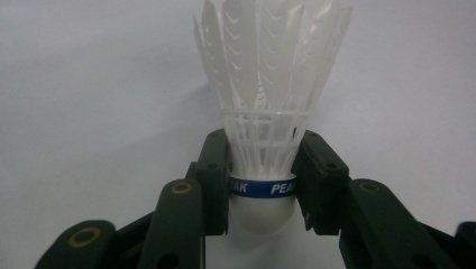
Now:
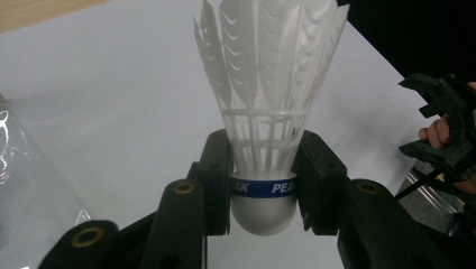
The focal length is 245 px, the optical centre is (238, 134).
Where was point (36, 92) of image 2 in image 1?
out of view
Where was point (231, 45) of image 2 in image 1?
moved
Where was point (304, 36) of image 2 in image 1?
moved
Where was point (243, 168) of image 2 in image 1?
moved
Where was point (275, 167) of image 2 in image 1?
moved
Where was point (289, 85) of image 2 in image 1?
moved
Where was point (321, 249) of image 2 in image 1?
out of view
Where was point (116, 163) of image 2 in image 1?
[110, 127]
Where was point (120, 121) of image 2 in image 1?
[144, 43]
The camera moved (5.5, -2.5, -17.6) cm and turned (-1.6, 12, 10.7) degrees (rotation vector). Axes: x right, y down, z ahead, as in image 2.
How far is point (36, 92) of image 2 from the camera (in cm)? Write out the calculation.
Same point in image 1: out of view, so can't triangulate
Depth by eye ≈ 27.6 cm
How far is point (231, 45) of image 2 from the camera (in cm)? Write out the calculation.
Same point in image 1: it moved, so can't triangulate
Depth by eye ≈ 6.3 cm
